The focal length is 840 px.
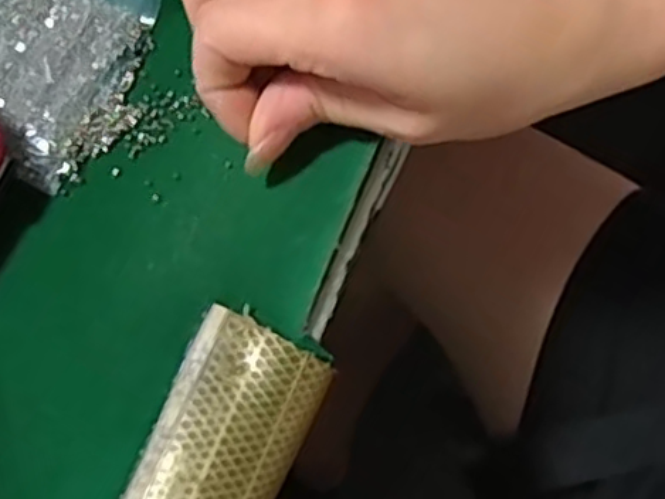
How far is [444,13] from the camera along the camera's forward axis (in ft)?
0.717

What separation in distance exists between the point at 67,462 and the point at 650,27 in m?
0.206

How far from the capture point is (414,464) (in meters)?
0.848

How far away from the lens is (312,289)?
25.3cm

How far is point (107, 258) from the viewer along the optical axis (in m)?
0.260

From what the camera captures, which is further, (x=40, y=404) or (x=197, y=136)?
(x=197, y=136)

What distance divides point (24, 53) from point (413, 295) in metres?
0.288

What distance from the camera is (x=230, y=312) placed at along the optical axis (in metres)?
0.251

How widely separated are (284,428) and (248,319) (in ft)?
0.110

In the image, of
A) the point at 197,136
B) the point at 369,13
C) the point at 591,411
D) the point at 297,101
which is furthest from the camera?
the point at 591,411

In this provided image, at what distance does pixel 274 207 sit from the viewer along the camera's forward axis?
263mm

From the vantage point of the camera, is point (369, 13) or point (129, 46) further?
point (129, 46)

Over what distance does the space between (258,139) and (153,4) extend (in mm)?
67

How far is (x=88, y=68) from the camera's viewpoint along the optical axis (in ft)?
0.905

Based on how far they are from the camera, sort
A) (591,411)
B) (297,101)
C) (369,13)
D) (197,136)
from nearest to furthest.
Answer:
(369,13) < (297,101) < (197,136) < (591,411)

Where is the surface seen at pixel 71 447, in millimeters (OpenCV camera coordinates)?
(-76, 57, 244)

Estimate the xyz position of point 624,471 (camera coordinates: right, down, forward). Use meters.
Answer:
(0.135, 0.103, 0.400)

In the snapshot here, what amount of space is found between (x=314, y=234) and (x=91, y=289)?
71 millimetres

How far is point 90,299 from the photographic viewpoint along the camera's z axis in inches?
10.10

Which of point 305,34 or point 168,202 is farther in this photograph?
point 168,202

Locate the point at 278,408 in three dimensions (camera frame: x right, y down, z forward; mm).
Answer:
(-16, 46, 245)

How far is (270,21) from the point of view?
223mm

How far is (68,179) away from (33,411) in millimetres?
73
